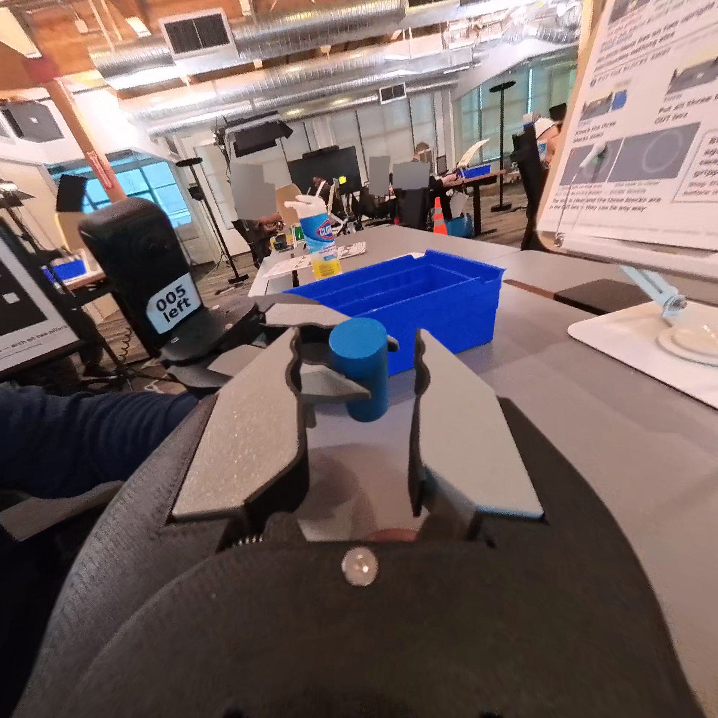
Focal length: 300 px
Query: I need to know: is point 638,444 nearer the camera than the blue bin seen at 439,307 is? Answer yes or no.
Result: Yes
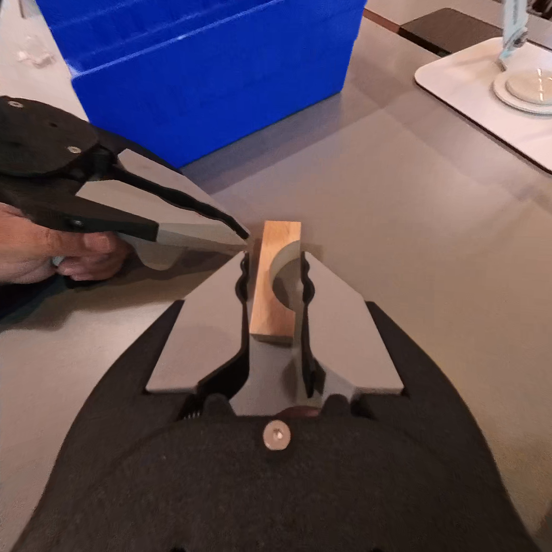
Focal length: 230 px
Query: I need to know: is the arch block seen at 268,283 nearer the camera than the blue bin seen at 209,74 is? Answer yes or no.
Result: Yes
